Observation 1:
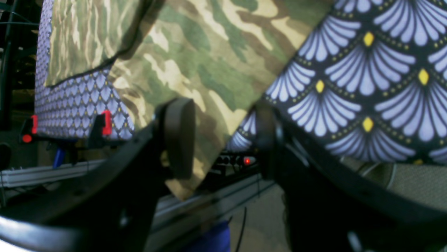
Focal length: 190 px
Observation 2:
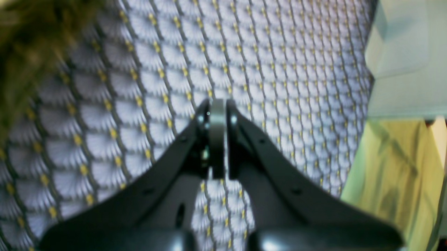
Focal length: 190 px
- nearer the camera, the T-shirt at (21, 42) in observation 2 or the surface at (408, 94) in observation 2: T-shirt at (21, 42) in observation 2
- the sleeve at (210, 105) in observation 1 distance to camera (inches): 5.8
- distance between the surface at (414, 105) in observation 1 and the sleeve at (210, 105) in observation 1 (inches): 4.5
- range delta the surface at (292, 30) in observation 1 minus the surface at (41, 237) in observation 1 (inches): 2.7
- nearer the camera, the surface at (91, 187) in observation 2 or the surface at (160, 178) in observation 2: surface at (160, 178) in observation 2
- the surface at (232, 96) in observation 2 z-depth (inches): 10.2
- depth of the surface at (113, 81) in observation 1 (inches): 9.2
